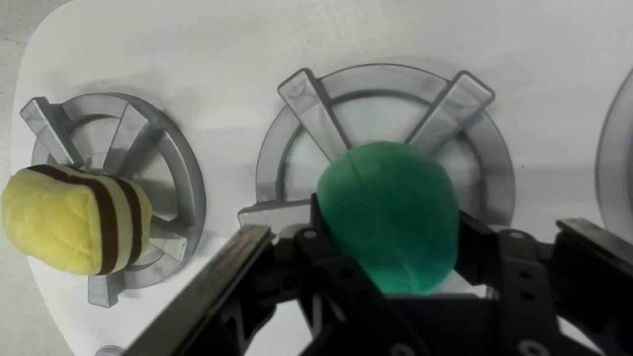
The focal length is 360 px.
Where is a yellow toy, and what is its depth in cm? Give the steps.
Location: (75, 213)
Edge pixels: (63, 270), (85, 173)
Apparent span = sqrt((85 - 63)^2 + (270 - 173)^2) = 99 px
Physical span: about 5.2 cm
Depth = focal length * physical span / apparent span = 360 * 5.2 / 99 = 18.9 cm
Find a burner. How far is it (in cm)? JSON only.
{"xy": [104, 132], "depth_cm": 24.9}
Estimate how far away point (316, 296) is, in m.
0.091
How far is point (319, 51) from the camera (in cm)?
20.5
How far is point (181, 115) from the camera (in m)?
0.236
